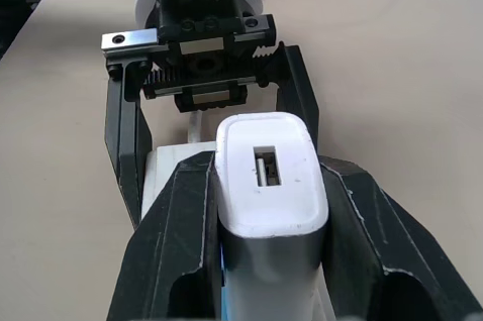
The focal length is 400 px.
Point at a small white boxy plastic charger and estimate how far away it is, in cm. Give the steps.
Pixel: (274, 211)
Edges: (223, 229), (326, 220)
Apparent size = √((326 - 223)² + (229 - 220)²) = 103 px
Real size ≈ 2.0 cm
Depth = focal length · real size / apparent size = 400 · 2.0 / 103 = 7.8 cm
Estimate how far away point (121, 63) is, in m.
0.167
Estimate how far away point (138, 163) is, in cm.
14.7
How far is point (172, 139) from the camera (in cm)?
20.4
